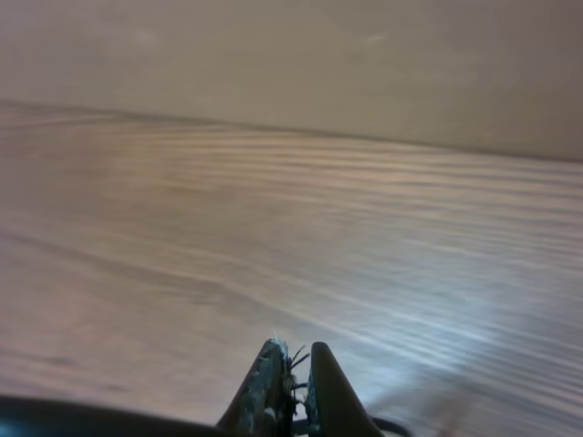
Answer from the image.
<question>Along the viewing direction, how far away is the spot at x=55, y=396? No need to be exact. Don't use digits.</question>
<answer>thirty-five centimetres</answer>
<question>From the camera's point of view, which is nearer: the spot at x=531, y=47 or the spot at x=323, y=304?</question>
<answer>the spot at x=531, y=47</answer>
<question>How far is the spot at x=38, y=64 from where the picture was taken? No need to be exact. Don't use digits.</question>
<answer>forty-three centimetres</answer>
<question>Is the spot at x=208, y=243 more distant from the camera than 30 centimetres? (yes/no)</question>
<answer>yes</answer>
